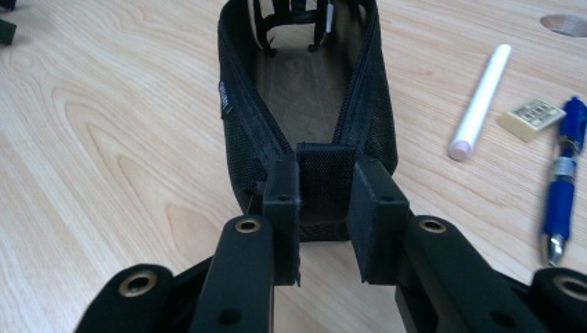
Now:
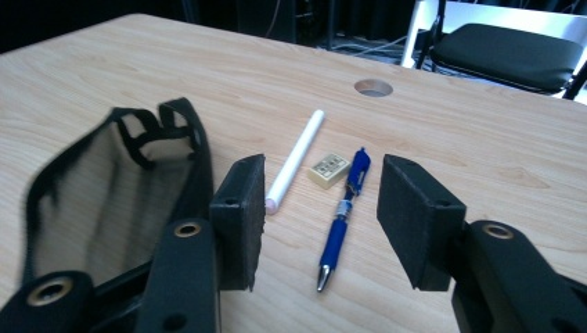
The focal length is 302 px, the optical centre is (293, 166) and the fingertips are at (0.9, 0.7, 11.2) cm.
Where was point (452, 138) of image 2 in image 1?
out of view
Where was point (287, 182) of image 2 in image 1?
[480, 125]
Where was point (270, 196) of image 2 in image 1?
[462, 138]
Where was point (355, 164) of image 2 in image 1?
[569, 116]
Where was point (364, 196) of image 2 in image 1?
[583, 158]
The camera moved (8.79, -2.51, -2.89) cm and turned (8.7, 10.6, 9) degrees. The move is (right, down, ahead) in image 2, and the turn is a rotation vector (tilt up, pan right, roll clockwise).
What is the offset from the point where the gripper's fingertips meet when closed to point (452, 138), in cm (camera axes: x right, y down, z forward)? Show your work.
Match in image 1: out of view, so can't triangulate
Depth ≈ 31.3 cm
Right of the camera = (x - centre x) × depth / focal length = (452 - 293) × 31.3 / 302 = 16.5 cm
Down from the camera = (y - centre y) × depth / focal length = (138 - 166) × 31.3 / 302 = -2.9 cm
Offset = (right, down, depth) - fingertips = (16.5, -2.9, 31.3) - (0.9, 0.7, 11.2) = (15.6, -3.6, 20.1) cm
Between the fingers? no
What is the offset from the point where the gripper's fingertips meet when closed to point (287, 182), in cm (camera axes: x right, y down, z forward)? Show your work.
Match in image 1: (480, 125)
Lens distortion: small
With the camera's turn undone = (480, 125) rotated by (-8.7, -10.6, -9) degrees = (404, 151)
Disparity in x = 404 - 287 = 117 px
Pixels from centre = 404 - 293 = 111 px
Depth = (focal length × move right - pixels from centre × move ahead) / disparity = (302 × 8.79 - 111 × (-2.89)) / 117 = (2654.58 - (-320.79)) / 117 = 2975.37 / 117 = 25.4 cm
Right of the camera = (x - centre x) × depth / focal length = (287 - 293) × 25.4 / 302 = -0.5 cm
Down from the camera = (y - centre y) × depth / focal length = (182 - 166) × 25.4 / 302 = 1.3 cm
Offset = (right, down, depth) - fingertips = (-0.5, 1.3, 25.4) - (0.9, 0.7, 11.2) = (-1.4, 0.6, 14.2) cm
Between the fingers? no
